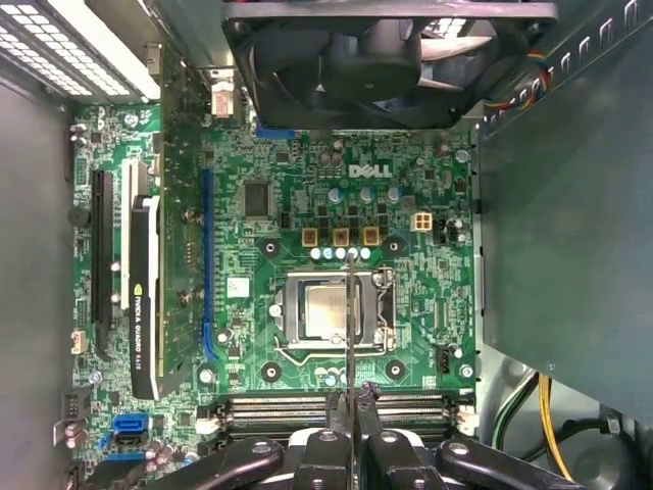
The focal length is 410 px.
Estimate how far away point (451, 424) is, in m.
0.238
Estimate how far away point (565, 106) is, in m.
0.169
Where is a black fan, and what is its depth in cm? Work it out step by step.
Pixel: (324, 65)
Edges: (237, 64), (514, 64)
Apparent span = 514 - 237 = 277 px
Physical span ~ 9.3 cm
Distance from the camera = focal length * physical span / apparent span = 410 * 9.3 / 277 = 13.8 cm
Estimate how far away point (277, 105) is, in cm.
17.5
